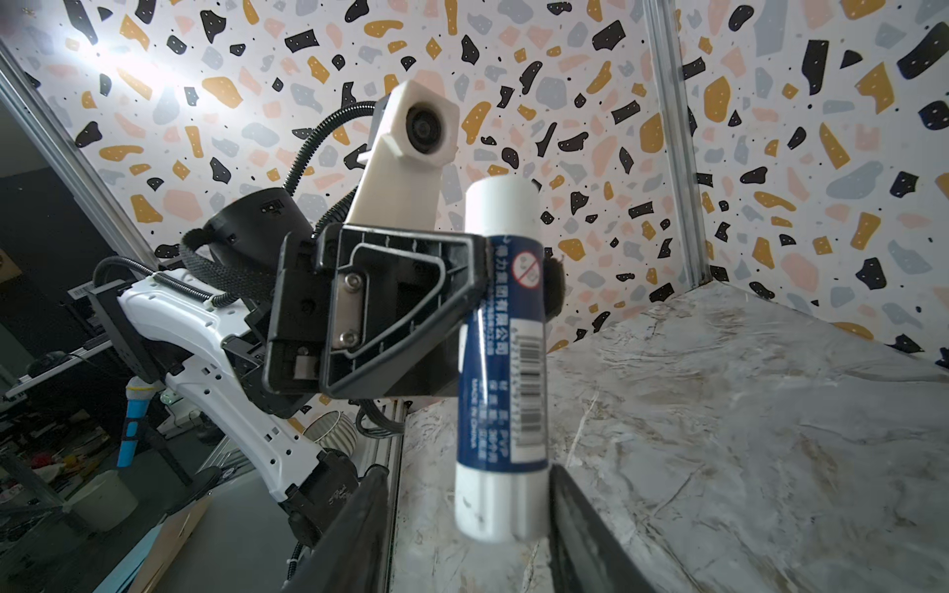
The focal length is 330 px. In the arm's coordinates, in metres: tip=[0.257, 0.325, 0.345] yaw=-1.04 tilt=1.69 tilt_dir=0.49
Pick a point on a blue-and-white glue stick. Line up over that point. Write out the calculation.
Blue-and-white glue stick: pixel (505, 360)
Going straight down, the gripper lands at: (463, 484)
Error right in the picture ≈ 0.022 m
Error up in the picture ≈ 0.002 m
Picture right, in the arm's axes = (cos(yaw), sin(yaw)) = (cos(-1.04), sin(-1.04)) = (0.506, -0.862)
Picture up, in the arm's axes = (-sin(yaw), cos(yaw)) = (0.862, 0.506)
Move = error right · picture right + error up · picture up = 0.022 · (0.506, -0.862) + 0.002 · (0.862, 0.506) = (0.013, -0.018) m
Goal = tip + move = (0.257, 0.325) + (0.013, -0.018) = (0.270, 0.307) m
Distance to move = √(0.013² + (-0.018)²) = 0.022 m
Already lined up (within 0.02 m)? 0.022 ≥ 0.02, so no
